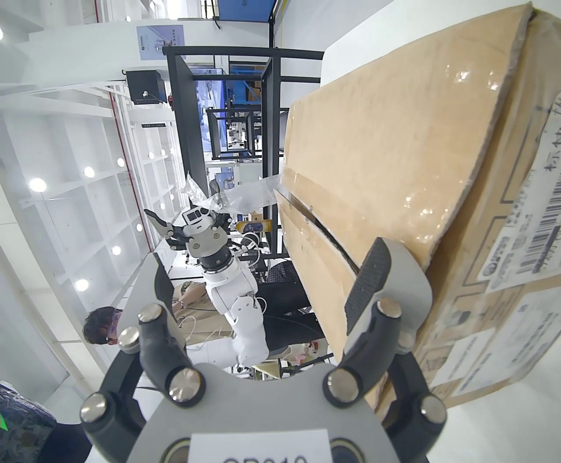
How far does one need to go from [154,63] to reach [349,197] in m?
4.13

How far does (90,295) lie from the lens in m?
3.79

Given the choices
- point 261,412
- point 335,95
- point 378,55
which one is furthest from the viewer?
point 378,55

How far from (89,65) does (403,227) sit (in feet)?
14.45

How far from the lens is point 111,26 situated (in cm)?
259.4

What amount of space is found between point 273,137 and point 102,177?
475.8cm

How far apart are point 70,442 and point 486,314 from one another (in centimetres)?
70.0

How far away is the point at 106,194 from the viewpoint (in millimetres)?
4180

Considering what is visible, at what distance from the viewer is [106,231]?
164.97 inches

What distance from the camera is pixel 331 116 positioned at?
0.548ft

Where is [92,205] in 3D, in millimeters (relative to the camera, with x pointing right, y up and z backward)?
(-3354, 578, -3871)

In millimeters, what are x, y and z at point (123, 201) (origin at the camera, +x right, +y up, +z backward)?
(-3277, 749, -4623)

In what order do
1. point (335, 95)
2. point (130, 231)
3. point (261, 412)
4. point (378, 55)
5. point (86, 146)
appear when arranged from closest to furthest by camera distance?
point (261, 412), point (335, 95), point (378, 55), point (86, 146), point (130, 231)

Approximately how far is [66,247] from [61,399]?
2381 mm

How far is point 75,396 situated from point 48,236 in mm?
2532

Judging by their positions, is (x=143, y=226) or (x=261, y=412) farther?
(x=143, y=226)

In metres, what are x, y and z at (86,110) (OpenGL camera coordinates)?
(-3.306, 2.282, -3.556)

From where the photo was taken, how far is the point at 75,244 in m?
3.57

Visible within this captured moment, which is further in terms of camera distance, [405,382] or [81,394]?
[81,394]

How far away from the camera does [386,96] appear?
0.335 feet

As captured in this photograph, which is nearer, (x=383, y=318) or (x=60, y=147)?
(x=383, y=318)

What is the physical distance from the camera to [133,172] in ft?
15.08

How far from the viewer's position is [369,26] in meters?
0.34
